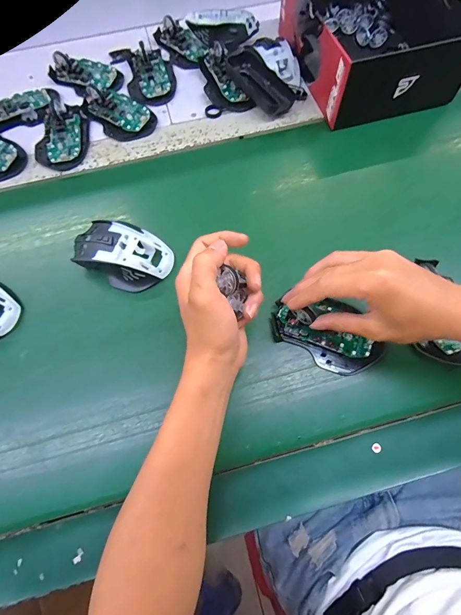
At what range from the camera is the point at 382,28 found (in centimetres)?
51.2

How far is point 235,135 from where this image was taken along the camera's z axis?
46.0cm

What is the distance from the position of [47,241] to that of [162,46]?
38.9 cm

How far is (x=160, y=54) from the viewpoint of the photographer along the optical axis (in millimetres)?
519

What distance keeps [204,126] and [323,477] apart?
46.7cm

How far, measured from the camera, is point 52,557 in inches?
11.07

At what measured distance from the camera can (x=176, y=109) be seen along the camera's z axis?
0.49 metres

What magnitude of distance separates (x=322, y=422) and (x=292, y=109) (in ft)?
1.41

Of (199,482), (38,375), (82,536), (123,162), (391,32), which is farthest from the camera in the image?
(391,32)

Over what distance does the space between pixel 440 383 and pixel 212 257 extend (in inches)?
10.72

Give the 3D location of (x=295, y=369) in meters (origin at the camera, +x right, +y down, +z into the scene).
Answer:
(0.068, 0.064, 0.335)

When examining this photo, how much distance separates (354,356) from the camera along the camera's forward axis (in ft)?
1.08

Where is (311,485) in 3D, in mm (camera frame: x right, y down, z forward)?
(75, 164, 299)

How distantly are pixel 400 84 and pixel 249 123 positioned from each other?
199mm

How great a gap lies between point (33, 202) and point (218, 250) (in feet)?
1.03

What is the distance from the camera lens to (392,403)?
32.6cm

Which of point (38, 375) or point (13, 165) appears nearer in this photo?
point (38, 375)

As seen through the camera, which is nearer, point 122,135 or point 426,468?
point 426,468

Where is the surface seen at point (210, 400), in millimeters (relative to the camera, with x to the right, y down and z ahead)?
(-16, 76, 263)

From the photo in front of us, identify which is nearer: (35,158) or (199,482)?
(199,482)

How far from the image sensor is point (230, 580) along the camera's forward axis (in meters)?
0.84

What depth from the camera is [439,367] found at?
1.095 feet

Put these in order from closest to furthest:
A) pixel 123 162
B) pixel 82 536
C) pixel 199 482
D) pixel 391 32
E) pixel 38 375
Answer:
pixel 199 482, pixel 82 536, pixel 38 375, pixel 123 162, pixel 391 32
